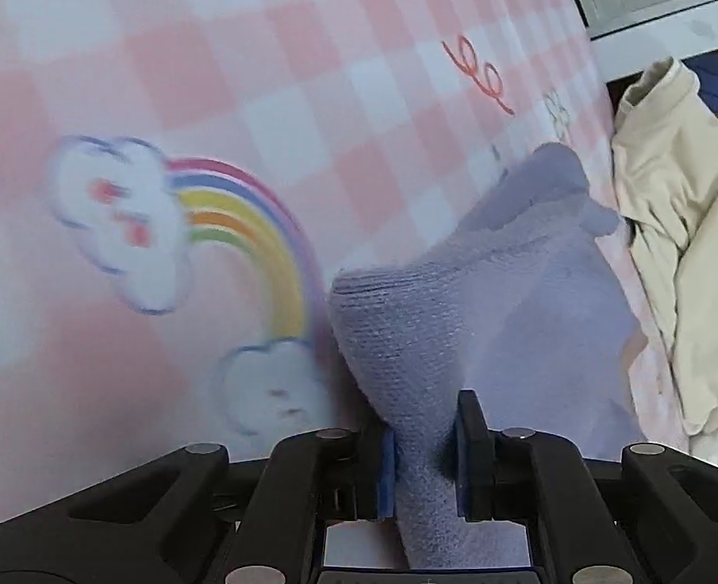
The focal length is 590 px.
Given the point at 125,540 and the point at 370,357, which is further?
the point at 370,357

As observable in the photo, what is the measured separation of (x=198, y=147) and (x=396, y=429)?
3.16 inches

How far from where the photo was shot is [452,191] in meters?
0.225

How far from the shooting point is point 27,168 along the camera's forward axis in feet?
0.338

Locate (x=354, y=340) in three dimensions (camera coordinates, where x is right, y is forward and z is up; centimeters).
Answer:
(-0.1, 13.1, -1.1)

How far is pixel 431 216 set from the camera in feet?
0.693

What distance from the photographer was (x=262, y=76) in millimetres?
156

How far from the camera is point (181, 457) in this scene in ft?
0.309

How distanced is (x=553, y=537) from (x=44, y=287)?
9.7 centimetres

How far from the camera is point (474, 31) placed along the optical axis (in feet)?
0.874

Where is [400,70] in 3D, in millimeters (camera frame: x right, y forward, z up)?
(14, 210, 82)

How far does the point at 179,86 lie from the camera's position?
0.440 feet

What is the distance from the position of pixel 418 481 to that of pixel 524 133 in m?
0.217

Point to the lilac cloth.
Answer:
(493,305)

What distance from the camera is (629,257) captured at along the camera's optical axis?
1.363ft

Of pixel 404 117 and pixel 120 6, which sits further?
pixel 404 117

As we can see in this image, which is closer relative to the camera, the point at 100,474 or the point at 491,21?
the point at 100,474
